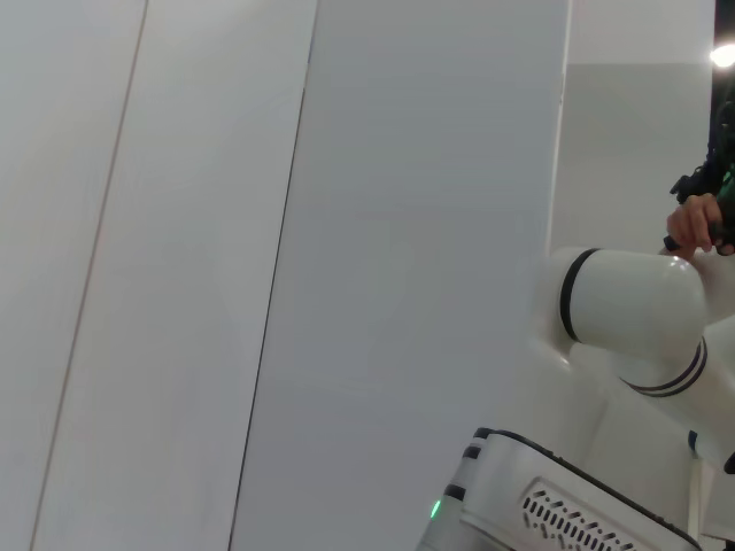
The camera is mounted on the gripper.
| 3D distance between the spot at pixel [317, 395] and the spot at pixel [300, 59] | 52.0 cm |
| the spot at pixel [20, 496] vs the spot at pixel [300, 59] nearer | the spot at pixel [20, 496] |
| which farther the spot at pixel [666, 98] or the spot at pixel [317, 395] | the spot at pixel [666, 98] |
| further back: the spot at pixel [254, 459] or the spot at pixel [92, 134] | the spot at pixel [254, 459] |
